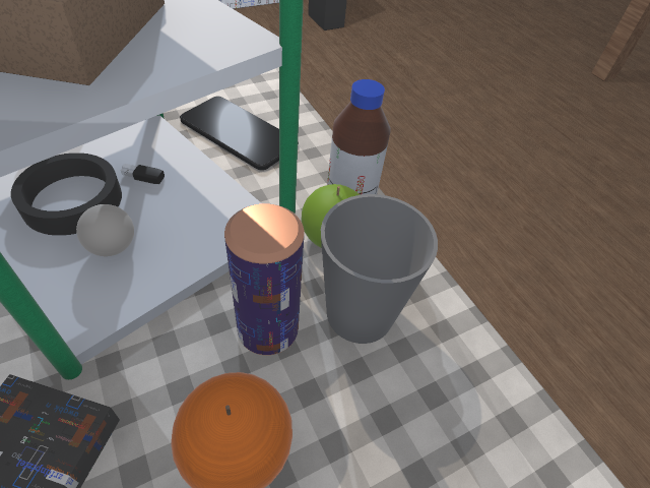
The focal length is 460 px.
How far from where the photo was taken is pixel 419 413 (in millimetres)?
370

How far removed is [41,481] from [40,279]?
17.9 cm

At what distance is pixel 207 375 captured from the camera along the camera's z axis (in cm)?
37.7

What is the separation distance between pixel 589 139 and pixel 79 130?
1.861 m

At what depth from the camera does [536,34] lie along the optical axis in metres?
2.265

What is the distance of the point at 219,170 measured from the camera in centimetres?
51.9

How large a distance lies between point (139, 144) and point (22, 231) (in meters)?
0.158

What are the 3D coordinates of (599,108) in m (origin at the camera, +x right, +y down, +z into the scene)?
(1.105, -0.545, 1.860)

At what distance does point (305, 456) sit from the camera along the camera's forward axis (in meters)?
0.342

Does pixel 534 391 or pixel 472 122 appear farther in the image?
pixel 472 122

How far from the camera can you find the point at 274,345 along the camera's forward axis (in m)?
0.377

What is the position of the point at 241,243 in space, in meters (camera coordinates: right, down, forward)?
(-0.054, 0.000, 0.297)

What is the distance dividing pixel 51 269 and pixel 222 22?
26.3cm

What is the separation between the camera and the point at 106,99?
26.9 centimetres

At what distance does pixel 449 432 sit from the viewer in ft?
1.188

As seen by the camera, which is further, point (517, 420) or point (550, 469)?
point (517, 420)

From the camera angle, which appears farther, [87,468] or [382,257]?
[382,257]

